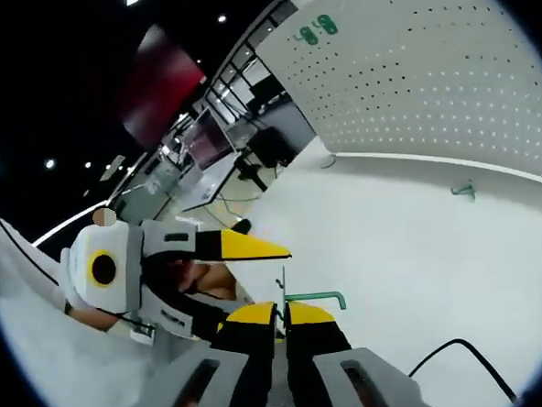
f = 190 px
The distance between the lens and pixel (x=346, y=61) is 10.4 inches.
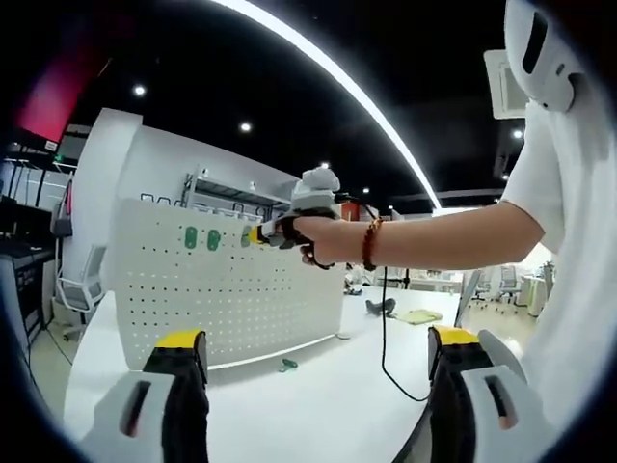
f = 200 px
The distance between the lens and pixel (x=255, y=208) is 127.3 inches.
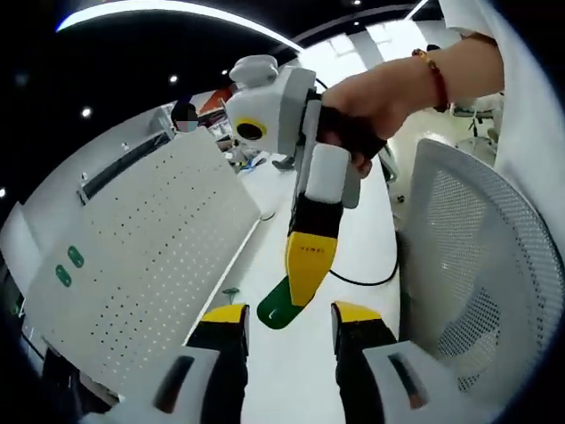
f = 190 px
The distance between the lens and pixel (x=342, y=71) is 163.6 inches.
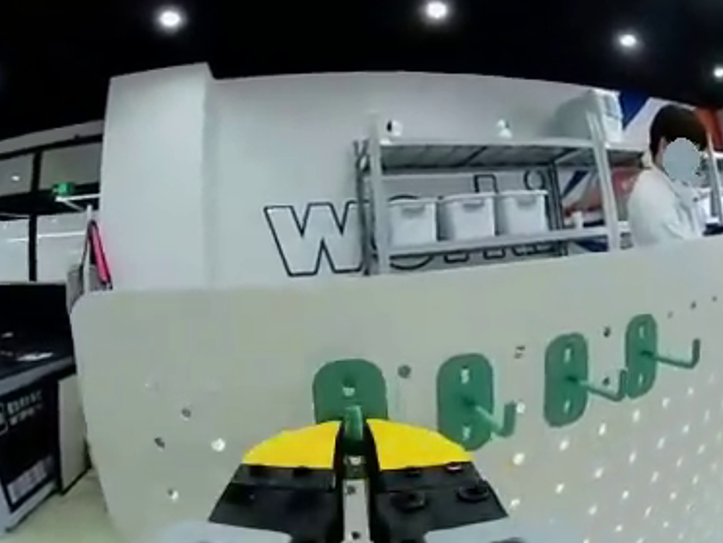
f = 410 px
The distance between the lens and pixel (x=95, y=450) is 5.6 inches.
